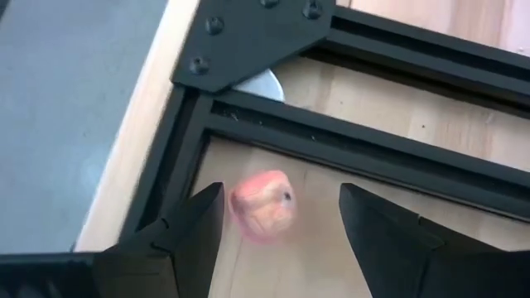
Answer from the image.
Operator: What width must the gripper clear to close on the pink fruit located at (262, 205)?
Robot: Around 2.8 centimetres
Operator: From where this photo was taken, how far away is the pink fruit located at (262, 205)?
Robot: Around 11.3 centimetres
